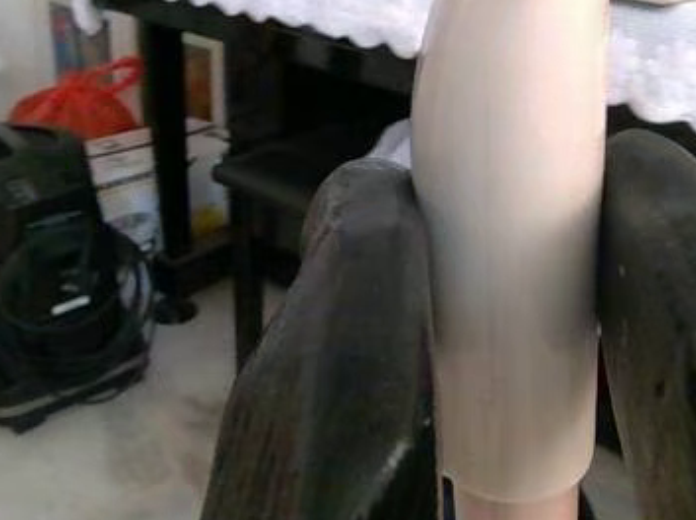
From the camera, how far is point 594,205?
83 mm

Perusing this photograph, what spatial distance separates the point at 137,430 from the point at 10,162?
1.399 ft

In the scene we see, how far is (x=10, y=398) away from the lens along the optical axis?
1173 mm

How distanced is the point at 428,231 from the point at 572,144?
0.018 m

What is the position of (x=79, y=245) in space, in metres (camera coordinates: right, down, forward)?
(-0.368, -0.024, 1.140)

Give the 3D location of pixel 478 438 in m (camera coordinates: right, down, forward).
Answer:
(0.017, 0.022, 0.100)

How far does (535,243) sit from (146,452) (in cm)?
117.5

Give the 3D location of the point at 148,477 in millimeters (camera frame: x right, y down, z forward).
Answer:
(-268, 295, 1146)

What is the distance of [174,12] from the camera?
1072 mm

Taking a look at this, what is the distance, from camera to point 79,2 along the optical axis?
118.8 centimetres

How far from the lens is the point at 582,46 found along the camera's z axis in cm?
7.4

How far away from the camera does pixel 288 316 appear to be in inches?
2.78

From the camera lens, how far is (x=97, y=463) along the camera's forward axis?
3.829ft

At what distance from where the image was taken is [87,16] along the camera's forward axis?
1198 mm

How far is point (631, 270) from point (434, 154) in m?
0.023

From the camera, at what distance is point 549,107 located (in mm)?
76

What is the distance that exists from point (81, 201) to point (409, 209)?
3.721 ft
